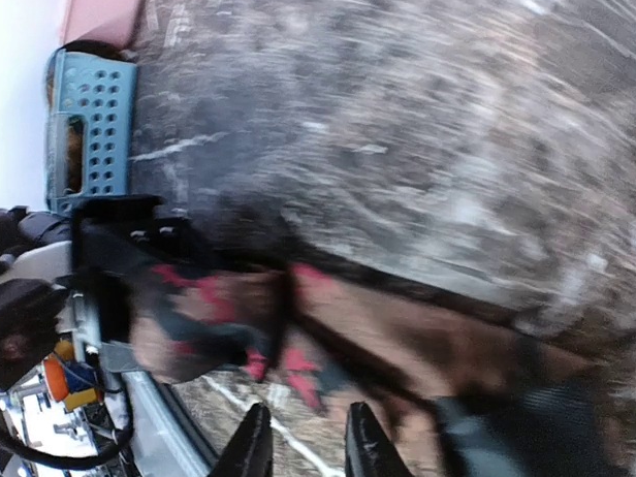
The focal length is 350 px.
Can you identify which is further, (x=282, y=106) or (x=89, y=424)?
(x=89, y=424)

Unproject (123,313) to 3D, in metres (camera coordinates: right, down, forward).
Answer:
(-0.097, 0.038, 0.156)

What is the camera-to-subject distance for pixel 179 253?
18.3cm

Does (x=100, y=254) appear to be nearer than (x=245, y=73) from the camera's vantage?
Yes

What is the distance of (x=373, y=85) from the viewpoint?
0.117 m

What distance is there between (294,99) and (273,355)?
0.112 m

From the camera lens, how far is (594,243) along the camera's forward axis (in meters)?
0.073

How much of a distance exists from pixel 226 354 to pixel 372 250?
0.256 ft

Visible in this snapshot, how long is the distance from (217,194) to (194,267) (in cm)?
7.3

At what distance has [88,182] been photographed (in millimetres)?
298

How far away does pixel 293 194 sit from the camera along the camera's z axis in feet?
0.499

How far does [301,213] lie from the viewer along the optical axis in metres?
0.149

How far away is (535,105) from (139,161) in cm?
32.1

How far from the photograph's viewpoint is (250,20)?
0.534ft

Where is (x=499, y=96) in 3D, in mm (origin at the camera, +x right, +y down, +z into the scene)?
(52, -40, 87)

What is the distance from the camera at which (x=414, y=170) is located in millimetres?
110

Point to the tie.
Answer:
(400, 332)
